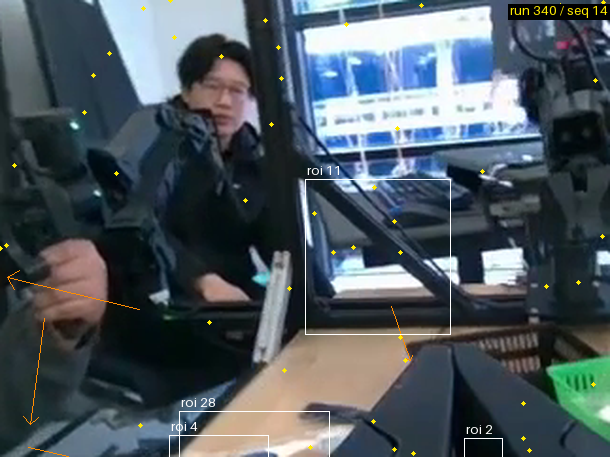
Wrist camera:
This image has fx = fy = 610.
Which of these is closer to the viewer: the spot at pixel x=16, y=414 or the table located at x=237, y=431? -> The table located at x=237, y=431
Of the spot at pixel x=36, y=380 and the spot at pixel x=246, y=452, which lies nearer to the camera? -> The spot at pixel x=246, y=452
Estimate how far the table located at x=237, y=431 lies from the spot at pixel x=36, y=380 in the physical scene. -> Around 0.228 m
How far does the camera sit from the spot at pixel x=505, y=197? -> Around 0.554 m
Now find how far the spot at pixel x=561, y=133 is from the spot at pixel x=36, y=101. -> Around 2.534 m
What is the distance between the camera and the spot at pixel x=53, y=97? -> Around 2.596 m
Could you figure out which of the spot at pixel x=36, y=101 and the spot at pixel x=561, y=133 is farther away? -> The spot at pixel x=36, y=101
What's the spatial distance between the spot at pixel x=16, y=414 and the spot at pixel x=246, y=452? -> Around 0.277 m
